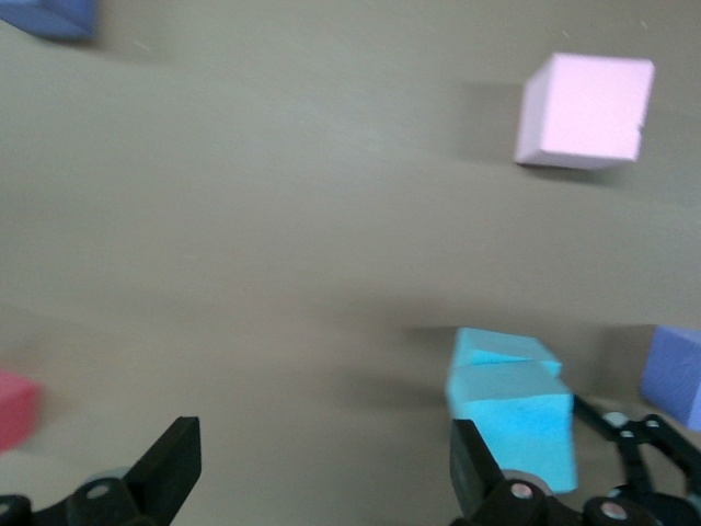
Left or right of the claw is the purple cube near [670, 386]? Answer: Right.
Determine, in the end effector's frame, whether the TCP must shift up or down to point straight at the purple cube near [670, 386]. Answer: Down.
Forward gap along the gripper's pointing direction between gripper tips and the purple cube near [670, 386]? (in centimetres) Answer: 14.5 cm.
